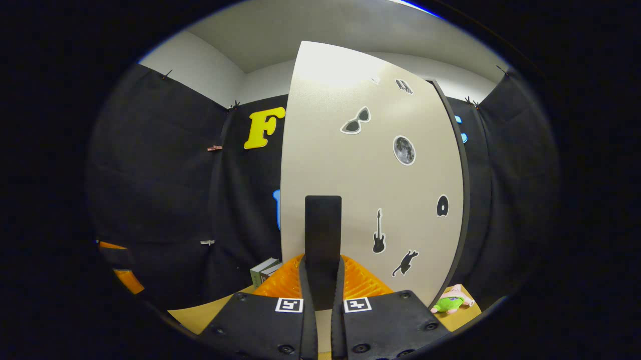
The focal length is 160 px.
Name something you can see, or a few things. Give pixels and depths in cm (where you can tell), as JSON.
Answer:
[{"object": "books", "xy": [267, 272]}, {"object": "handle", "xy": [323, 235], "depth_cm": 13.0}, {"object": "stickered door", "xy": [370, 175], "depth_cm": 17.2}]

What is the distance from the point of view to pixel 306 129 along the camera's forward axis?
0.182m

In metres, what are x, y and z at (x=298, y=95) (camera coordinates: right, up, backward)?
(-0.032, 0.140, -0.191)

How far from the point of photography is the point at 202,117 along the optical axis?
779 millimetres

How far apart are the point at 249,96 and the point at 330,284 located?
183.4 centimetres

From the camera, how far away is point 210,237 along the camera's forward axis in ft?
2.598

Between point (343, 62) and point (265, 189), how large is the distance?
0.779m

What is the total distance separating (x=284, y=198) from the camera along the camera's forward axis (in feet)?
0.544

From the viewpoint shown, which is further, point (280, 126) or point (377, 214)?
point (280, 126)

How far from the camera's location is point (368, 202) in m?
0.168

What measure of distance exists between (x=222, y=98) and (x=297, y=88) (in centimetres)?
157.1

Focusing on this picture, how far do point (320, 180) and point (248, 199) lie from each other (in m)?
0.809

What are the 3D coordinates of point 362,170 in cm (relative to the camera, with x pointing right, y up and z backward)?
(4.5, 1.7, -17.3)

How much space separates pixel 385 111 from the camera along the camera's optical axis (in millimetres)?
180

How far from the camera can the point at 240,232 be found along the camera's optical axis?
2.735 feet

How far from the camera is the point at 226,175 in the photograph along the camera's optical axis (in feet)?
2.959

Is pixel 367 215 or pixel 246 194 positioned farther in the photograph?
pixel 246 194
